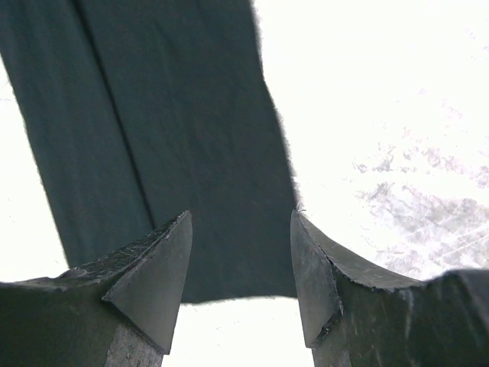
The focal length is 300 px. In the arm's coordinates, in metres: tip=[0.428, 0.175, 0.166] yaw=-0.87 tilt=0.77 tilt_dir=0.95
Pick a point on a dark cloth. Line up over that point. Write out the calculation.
Dark cloth: at (143, 97)
Where the gripper would land: (283, 181)
Offset right in the picture ≈ -0.148 m
Offset up in the picture ≈ 0.084 m
Picture right, in the arm's axes = (cos(yaw), sin(yaw)) = (cos(-0.87), sin(-0.87)) = (0.645, -0.764)
Picture up, in the arm's axes = (-sin(yaw), cos(yaw)) = (0.764, 0.645)
Move = offset right × picture right + offset up × picture up = -0.148 × (0.645, -0.764) + 0.084 × (0.764, 0.645) = (-0.031, 0.167) m
New position = tip + move = (0.428, 0.175) + (-0.031, 0.167) = (0.397, 0.342) m
Distance to move = √((-0.031)² + 0.167²) = 0.170 m
Lined up already (within 0.02 m)? 0.170 ≥ 0.02, so no
